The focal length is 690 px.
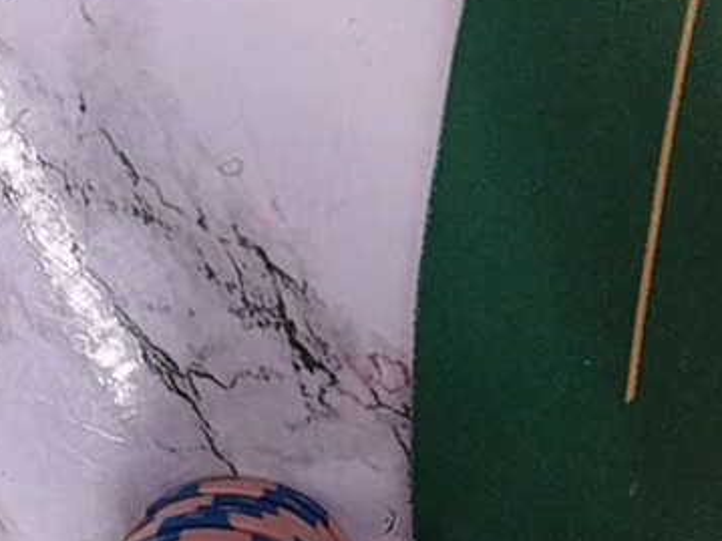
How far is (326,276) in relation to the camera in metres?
0.11

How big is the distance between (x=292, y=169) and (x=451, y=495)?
5.9 centimetres

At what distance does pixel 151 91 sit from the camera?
101 mm

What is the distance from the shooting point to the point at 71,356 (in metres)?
0.11

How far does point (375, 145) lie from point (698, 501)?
0.286ft

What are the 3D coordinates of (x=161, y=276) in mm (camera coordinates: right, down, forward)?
(-31, 1, 105)

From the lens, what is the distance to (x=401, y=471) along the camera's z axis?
11.2cm

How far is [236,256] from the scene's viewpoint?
105 mm

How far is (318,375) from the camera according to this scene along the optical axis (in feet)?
0.36

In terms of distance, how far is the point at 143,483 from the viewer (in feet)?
0.36

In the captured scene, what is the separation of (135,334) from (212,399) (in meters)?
0.02

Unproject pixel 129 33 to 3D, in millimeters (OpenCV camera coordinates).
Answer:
(-35, -37, 100)

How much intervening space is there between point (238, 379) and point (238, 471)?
0.053 feet

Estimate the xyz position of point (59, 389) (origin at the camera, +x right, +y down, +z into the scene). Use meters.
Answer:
(-0.050, 0.020, 0.107)

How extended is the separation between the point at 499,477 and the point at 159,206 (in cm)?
7.1

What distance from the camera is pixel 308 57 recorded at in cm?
10.2

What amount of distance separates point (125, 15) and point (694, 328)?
10.7 cm

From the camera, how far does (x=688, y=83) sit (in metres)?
0.10
